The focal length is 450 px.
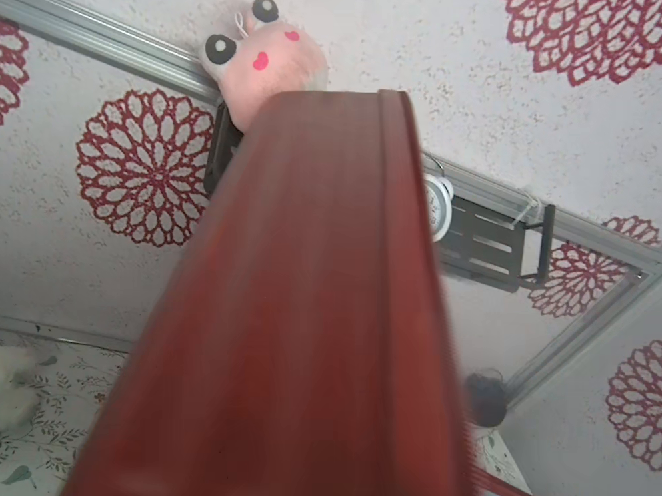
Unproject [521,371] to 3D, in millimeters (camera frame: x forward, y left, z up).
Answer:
(967, -380, -244)

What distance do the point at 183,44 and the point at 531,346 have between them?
0.802 meters

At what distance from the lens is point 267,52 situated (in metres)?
0.420

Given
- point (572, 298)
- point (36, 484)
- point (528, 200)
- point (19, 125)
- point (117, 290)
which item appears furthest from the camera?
point (572, 298)

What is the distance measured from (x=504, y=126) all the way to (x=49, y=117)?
56.9 centimetres

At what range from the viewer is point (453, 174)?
64.9cm

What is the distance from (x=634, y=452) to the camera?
80.4cm

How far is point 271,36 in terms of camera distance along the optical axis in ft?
1.396

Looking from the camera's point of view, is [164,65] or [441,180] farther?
[441,180]

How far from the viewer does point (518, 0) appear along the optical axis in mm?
564

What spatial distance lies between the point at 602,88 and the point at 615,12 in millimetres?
84

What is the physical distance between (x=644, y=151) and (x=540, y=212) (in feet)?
0.525

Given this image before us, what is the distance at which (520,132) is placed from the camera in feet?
2.174

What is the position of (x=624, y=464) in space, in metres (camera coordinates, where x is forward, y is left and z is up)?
(0.809, -0.487, -0.350)

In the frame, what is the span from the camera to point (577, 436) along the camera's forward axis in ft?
2.904

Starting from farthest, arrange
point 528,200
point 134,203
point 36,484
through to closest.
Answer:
point 528,200 > point 134,203 > point 36,484

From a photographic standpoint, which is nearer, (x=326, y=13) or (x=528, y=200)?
(x=326, y=13)

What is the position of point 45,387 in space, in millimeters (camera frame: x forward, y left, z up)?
(533, 385, -176)

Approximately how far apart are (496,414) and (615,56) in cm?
61.4

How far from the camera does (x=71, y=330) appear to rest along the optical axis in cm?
62.9

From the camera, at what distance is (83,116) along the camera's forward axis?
50.2 centimetres

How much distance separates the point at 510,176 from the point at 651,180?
0.226m

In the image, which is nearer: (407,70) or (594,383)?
(407,70)
